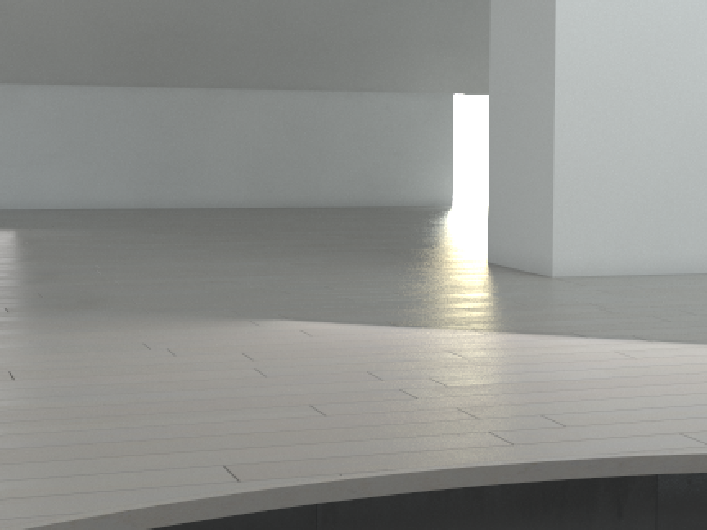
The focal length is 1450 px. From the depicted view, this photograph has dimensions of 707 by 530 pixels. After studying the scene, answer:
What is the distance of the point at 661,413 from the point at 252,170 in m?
7.93

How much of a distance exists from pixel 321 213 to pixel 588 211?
14.4 ft

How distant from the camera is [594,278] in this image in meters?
6.30

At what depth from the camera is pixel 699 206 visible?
6.54 m

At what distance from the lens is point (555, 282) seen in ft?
20.2

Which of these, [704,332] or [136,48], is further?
[136,48]

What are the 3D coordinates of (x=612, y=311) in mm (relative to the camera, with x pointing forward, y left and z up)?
(5204, -928, -165)

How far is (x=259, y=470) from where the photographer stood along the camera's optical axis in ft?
9.25

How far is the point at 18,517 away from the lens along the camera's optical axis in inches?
97.8

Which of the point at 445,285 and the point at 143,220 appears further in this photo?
the point at 143,220

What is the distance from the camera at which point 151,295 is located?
219 inches

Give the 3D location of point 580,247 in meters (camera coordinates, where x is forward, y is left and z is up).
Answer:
(6.37, -1.00, 0.08)

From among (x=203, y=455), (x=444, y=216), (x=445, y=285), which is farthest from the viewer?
(x=444, y=216)

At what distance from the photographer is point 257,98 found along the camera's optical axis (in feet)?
36.3

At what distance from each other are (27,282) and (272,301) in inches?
45.9

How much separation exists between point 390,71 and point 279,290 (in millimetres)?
5661

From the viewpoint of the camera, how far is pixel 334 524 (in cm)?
275

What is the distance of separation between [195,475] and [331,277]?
349 cm

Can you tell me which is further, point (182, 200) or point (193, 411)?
point (182, 200)

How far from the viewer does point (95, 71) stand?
1051 cm

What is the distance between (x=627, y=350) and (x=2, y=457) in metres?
2.05

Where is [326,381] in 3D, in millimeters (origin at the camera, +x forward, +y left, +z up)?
(3759, 68, -295)

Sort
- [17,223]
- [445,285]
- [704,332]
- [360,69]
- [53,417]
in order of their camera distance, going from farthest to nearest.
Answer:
1. [360,69]
2. [17,223]
3. [445,285]
4. [704,332]
5. [53,417]
